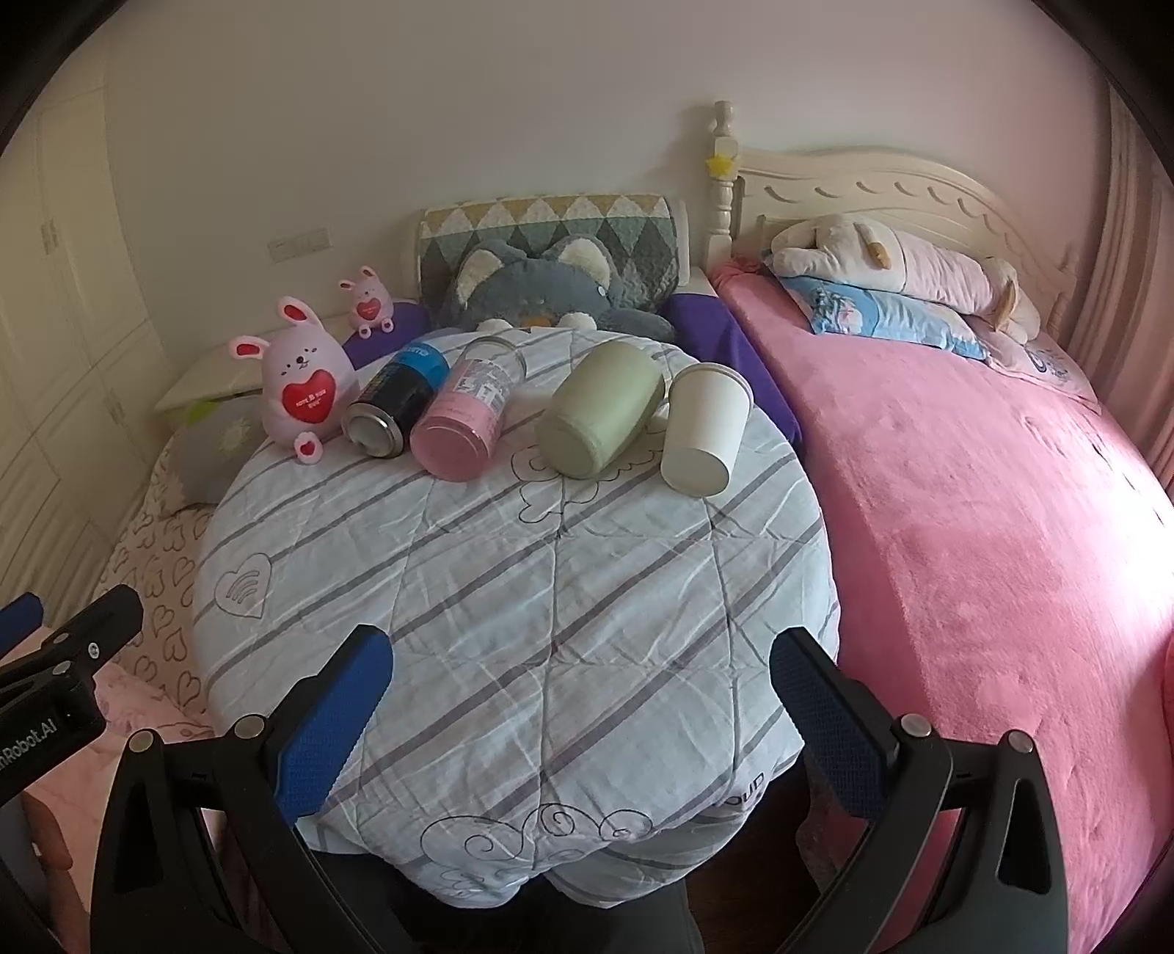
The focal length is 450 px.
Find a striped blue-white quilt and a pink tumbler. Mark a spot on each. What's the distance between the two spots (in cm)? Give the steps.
Striped blue-white quilt: at (514, 588), depth ≈ 29.0 cm
Pink tumbler: at (470, 419), depth ≈ 33.4 cm
Offset in the image plane ≈ 12.6 cm
Depth offset = 33.4 - 29.0 = 4.4 cm
Total distance = √(offset in the image plane² + depth offset²) = √(12.6² + 4.4²) = 13.3 cm
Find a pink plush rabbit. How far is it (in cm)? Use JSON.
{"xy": [301, 390], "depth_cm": 36.7}
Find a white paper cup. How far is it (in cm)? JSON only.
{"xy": [705, 430], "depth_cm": 31.8}
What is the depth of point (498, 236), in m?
0.982
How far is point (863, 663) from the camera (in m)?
0.469
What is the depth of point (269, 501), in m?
0.352
